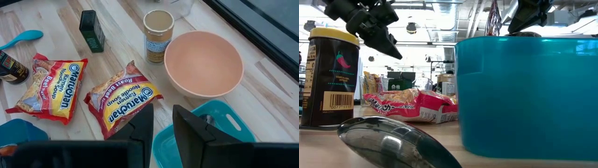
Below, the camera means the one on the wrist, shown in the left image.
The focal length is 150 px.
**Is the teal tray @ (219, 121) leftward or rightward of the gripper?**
right

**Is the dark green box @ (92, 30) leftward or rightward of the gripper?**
left

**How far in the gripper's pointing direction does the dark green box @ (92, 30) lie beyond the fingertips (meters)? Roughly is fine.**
0.24 m

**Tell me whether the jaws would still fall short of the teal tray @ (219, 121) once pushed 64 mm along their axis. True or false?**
true

